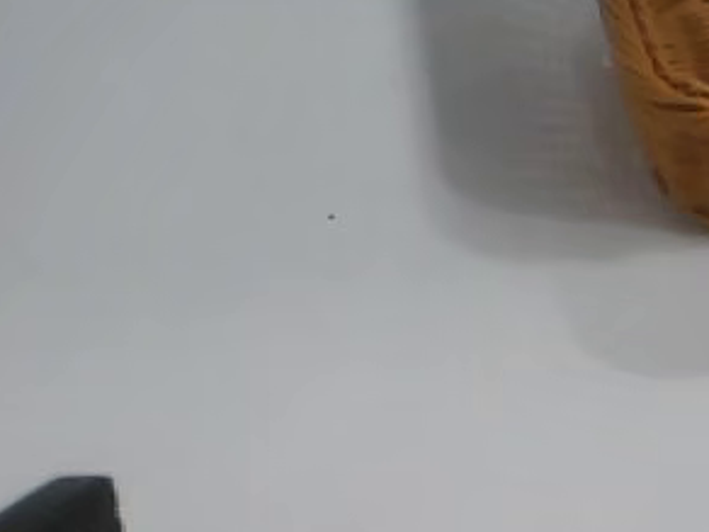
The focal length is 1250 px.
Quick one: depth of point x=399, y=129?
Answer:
47.1 centimetres
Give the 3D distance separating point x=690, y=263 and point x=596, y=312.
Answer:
3.9 centimetres
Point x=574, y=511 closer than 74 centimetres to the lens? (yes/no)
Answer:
yes
